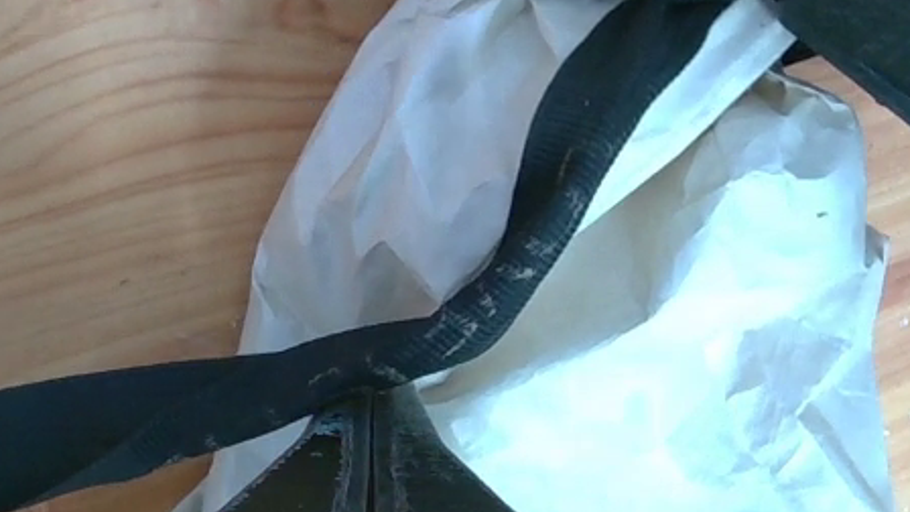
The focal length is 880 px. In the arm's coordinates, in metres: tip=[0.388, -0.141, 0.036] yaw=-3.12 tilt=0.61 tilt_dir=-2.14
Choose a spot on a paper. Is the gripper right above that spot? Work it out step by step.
Paper: pixel (665, 417)
Spot straight below the gripper: (321, 316)
Offset right in the image ≈ 0.052 m
Offset up in the image ≈ -0.010 m
Image right, in the arm's axes = (cos(yaw), sin(yaw)) = (cos(-3.12), sin(-3.12)) = (-1.000, -0.022)
Image up, in the arm's axes = (-sin(yaw), cos(yaw)) = (0.022, -1.000)
Move = offset right × image right + offset up × image up = 0.052 × (-1.000, -0.022) + (-0.010) × (0.022, -1.000) = (-0.052, 0.009) m
New position = tip + move = (0.388, -0.141) + (-0.052, 0.009) = (0.336, -0.132) m
Distance to move = √((-0.052)² + 0.009²) = 0.053 m
Lined up (within 0.02 m)? 0.053 ≥ 0.02, so no
